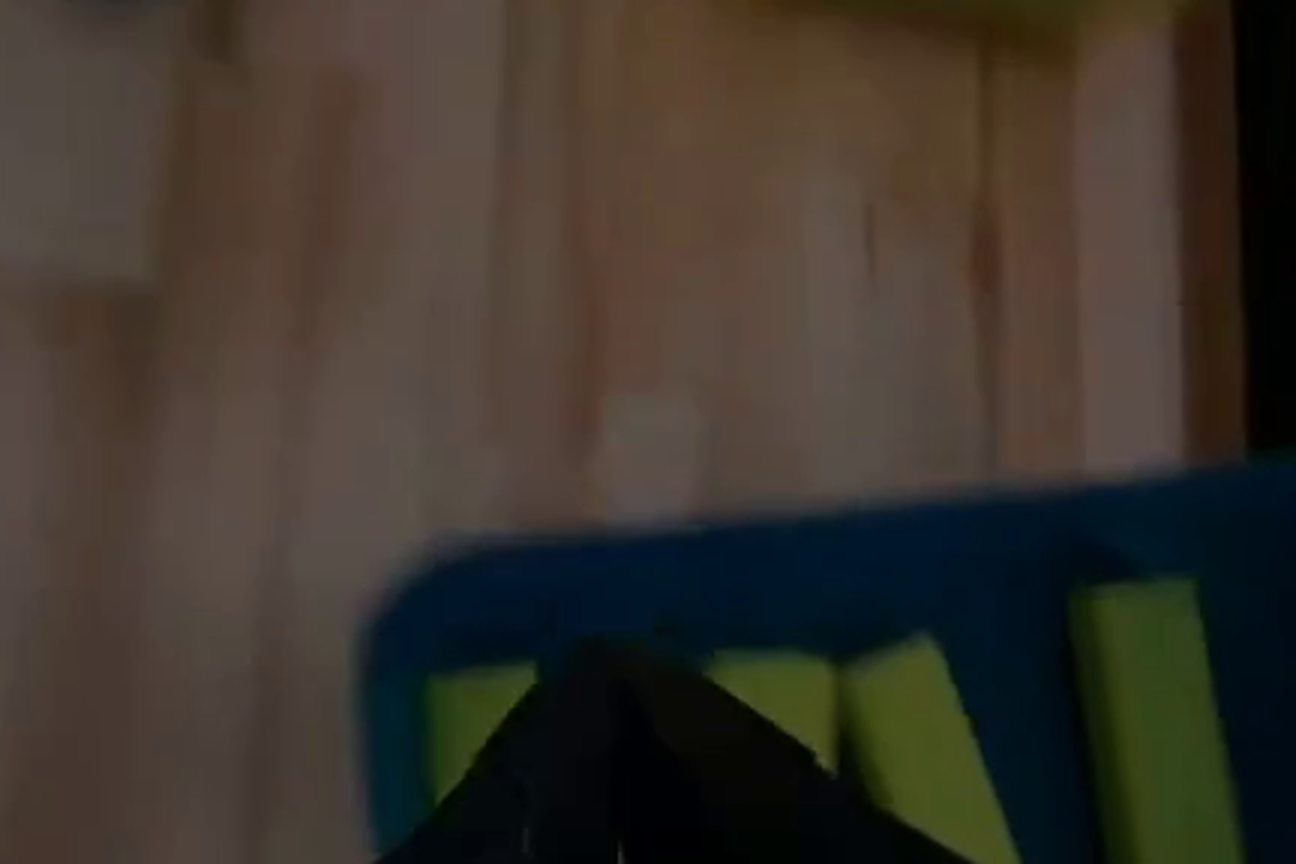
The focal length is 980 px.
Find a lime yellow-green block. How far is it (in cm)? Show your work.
Position in the image: (1159, 760)
Endpoints: (1090, 743), (1218, 724)
Size in pixels = sqrt((1218 - 1090)^2 + (743 - 724)^2) = 129 px
Actual size: about 2.5 cm
Distance from the camera = focal length * actual size / size in pixels = 980 * 2.5 / 129 = 19.0 cm
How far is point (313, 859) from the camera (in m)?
0.198
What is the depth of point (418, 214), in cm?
21.0
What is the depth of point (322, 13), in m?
0.212
